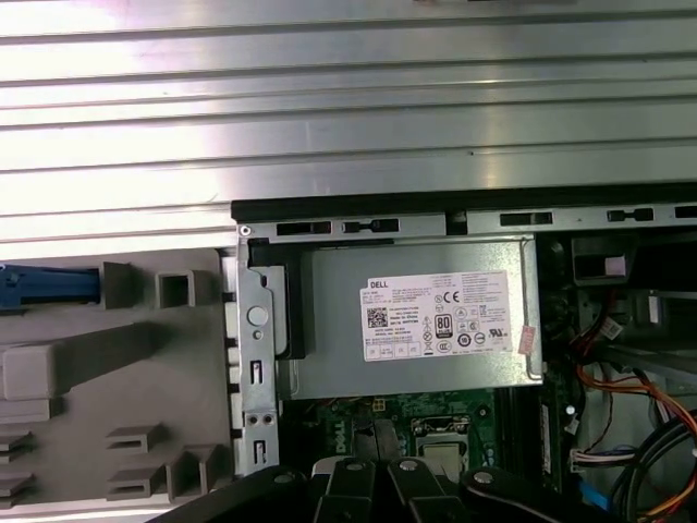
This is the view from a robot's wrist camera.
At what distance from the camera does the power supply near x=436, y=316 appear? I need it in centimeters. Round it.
22

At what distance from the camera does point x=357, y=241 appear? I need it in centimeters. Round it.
22

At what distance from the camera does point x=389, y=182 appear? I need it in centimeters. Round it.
38

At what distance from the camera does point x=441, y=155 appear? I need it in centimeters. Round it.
39

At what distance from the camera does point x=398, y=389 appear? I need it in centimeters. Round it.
22

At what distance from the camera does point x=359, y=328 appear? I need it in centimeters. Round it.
22

